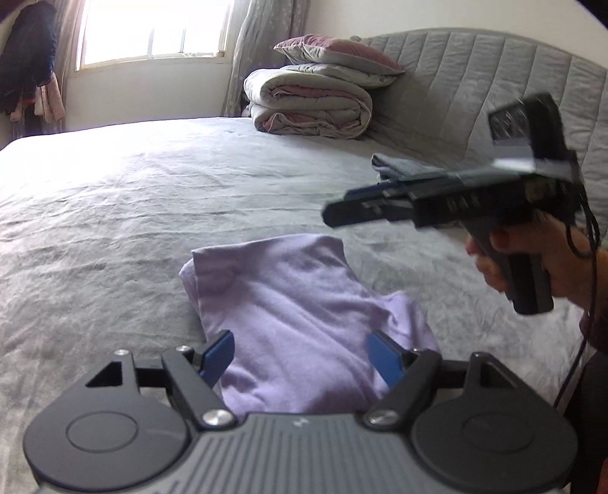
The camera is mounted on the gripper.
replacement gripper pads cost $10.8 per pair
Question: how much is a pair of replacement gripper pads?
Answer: A pair costs $10.8.

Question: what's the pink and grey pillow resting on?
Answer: It's on top of the stack of folded bedding.

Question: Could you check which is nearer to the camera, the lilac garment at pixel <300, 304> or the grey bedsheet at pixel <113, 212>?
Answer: lilac garment

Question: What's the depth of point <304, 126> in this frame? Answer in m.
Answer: 1.040

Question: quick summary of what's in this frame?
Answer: A gripper's jaws are at a crumpled lilac cloth on a grey-covered bed, while a hand holds a black handheld device on the right and folded bedding sits in the back.

